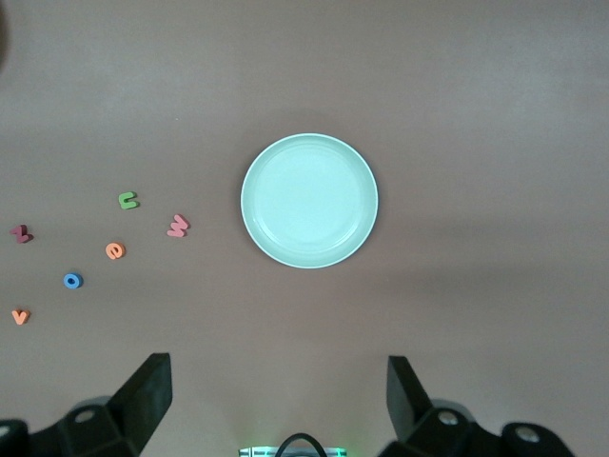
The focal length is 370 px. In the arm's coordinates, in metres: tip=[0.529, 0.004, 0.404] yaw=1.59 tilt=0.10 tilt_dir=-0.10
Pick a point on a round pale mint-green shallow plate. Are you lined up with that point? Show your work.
Round pale mint-green shallow plate: at (309, 195)
Where the gripper would land: (300, 212)
Offset right in the image ≈ 0.014 m
Offset up in the image ≈ 0.025 m
Image right, in the arm's axes = (cos(yaw), sin(yaw)) = (cos(1.59), sin(1.59)) = (-0.019, 1.000)
Image up, in the arm's axes = (-sin(yaw), cos(yaw)) = (-1.000, -0.019)
Move = offset right × image right + offset up × image up = 0.014 × (-0.019, 1.000) + 0.025 × (-1.000, -0.019) = (-0.025, 0.014) m
Target = tip + move = (0.529, 0.004) + (-0.025, 0.014) = (0.504, 0.018) m
Distance to move = √((-0.025)² + 0.014²) = 0.029 m
Lined up (within 0.02 m)? 0.029 ≥ 0.02, so no
